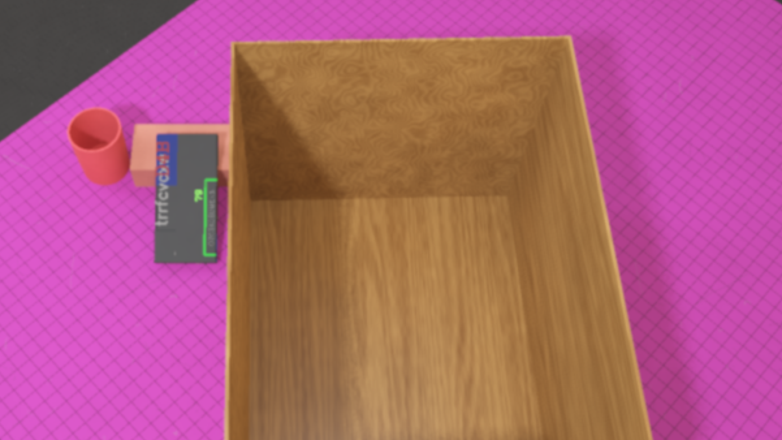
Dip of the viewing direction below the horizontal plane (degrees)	62
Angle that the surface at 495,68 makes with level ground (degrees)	90
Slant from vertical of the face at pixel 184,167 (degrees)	69
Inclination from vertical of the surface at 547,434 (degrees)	2
